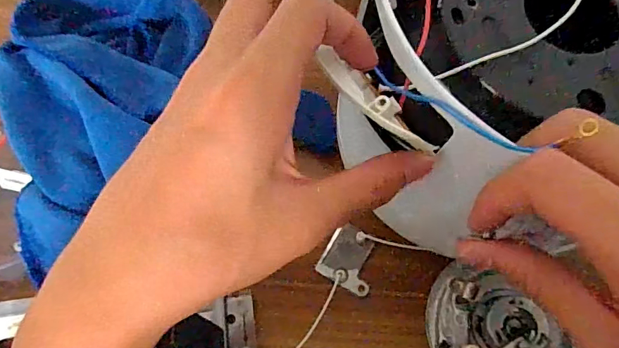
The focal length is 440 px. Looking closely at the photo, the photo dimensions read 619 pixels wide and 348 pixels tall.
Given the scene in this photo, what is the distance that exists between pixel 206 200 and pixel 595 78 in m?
0.19

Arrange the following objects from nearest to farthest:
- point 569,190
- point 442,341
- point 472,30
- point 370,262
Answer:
point 569,190, point 472,30, point 442,341, point 370,262

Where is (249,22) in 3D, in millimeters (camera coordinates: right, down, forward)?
(-24, -60, 175)

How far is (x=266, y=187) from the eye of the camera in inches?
6.35

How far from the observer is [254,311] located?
1.094 ft

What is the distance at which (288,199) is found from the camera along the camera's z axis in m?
0.17

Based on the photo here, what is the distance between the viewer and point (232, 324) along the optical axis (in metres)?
0.33

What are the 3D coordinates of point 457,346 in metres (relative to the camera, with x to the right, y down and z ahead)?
(0.103, 0.120, 0.312)

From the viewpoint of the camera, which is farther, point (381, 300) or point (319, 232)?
point (381, 300)

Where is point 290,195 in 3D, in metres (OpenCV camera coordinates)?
(-0.007, 0.008, 0.168)

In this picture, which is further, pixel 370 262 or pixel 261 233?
pixel 370 262

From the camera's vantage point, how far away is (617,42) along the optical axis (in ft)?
0.72

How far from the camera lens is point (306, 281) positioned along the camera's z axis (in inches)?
13.54

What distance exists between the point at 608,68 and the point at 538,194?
11.5 cm

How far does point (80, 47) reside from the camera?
36.2cm

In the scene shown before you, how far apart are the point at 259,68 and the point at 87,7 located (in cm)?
31.2

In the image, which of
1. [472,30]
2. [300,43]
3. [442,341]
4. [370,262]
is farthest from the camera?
[370,262]

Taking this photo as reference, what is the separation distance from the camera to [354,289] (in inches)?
13.51

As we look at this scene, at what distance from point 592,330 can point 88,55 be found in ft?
1.24

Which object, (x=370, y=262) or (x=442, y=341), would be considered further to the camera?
(x=370, y=262)

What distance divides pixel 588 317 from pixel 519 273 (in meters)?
0.03

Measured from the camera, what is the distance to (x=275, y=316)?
0.33m

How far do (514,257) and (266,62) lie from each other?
12.3 cm
